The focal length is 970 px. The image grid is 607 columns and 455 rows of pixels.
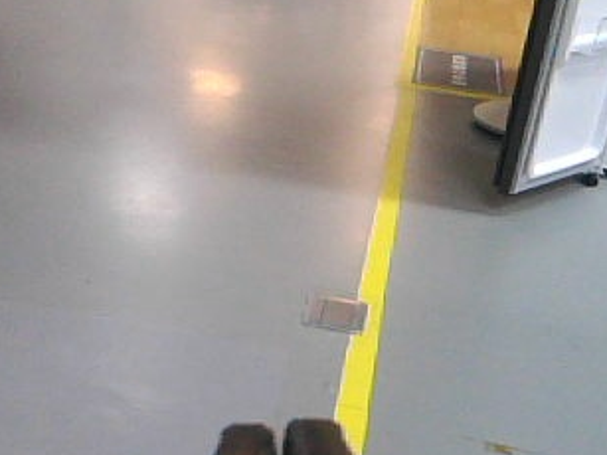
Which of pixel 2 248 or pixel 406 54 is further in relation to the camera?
pixel 406 54

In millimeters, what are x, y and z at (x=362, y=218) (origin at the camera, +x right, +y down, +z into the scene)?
(136, -20, 2249)

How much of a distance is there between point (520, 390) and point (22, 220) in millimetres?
1086

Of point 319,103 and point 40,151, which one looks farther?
point 319,103

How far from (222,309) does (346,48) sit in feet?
5.947

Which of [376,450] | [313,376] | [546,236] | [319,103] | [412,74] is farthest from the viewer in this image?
[412,74]

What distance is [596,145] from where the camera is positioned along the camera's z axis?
2501 millimetres

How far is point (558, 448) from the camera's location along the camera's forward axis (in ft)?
5.174

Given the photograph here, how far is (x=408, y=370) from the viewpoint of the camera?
67.94 inches

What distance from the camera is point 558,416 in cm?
165.0

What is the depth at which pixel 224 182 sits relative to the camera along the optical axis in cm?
235.6

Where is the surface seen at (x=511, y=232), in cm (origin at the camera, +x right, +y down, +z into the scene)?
(47.6, 1.2, 226.0)

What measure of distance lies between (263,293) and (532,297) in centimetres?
55.1

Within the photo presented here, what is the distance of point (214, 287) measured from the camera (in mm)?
1906

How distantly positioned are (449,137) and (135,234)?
1.073 metres

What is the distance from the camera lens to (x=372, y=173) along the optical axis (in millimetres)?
2494

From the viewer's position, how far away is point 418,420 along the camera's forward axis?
159.8cm

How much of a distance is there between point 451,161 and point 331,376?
3.564ft

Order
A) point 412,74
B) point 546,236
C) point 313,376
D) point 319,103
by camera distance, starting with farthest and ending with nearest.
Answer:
point 412,74
point 319,103
point 546,236
point 313,376

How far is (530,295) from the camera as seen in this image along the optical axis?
200.9 cm

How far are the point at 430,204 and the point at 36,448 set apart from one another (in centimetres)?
120.8

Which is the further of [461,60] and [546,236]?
[461,60]

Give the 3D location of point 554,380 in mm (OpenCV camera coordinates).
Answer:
(445, 272, 1747)
